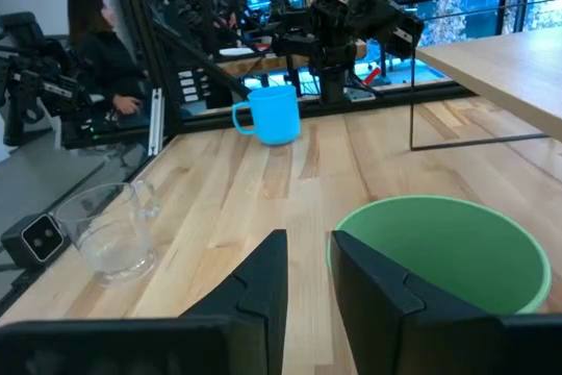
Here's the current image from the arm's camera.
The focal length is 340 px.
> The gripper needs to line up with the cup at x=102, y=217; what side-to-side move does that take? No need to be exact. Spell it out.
left: seven inches
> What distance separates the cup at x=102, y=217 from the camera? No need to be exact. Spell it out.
twelve inches
